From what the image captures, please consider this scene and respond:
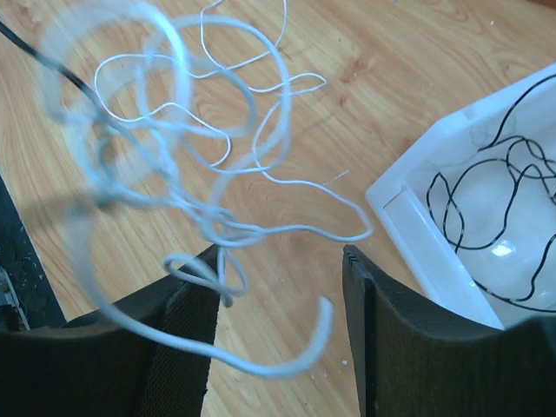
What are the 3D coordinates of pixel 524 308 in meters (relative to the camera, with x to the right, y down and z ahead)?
(0.148, 0.060, 0.215)

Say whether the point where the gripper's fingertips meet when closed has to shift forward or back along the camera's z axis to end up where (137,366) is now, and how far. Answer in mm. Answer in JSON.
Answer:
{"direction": "back", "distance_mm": 76}

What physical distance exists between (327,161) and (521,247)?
140 mm

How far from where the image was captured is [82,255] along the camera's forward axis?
0.283 m

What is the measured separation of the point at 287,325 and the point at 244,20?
0.263 m

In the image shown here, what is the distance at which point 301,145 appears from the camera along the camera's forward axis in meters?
0.283

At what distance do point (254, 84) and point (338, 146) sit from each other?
9.1 cm

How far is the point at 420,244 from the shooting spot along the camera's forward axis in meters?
0.205

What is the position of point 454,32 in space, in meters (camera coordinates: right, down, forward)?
(0.144, -0.143, 0.293)

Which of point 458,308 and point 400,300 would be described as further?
point 458,308

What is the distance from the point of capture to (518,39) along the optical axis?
28.1cm

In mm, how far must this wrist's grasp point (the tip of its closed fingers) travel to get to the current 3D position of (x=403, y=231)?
94

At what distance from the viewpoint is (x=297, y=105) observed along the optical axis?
295mm

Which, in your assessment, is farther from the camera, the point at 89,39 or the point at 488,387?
the point at 89,39

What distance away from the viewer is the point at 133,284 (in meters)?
0.269

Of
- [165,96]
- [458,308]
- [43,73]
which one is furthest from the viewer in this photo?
[43,73]

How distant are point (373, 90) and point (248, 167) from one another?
115 millimetres

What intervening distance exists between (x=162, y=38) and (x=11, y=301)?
25.3cm

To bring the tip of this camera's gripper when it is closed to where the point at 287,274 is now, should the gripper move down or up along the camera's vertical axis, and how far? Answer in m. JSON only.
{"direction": "down", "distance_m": 0.026}

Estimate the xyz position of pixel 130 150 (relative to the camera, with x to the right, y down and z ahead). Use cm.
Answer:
(-11.7, -4.6, 30.4)

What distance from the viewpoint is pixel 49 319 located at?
0.953ft

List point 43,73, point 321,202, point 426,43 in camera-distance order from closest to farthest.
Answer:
point 321,202, point 426,43, point 43,73

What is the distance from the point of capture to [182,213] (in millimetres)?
281

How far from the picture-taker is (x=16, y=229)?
0.321 meters

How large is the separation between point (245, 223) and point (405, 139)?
132 millimetres

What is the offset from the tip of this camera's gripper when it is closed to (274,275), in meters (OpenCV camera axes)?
(-0.004, 0.027, 0.103)

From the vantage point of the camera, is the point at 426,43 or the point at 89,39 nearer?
the point at 426,43
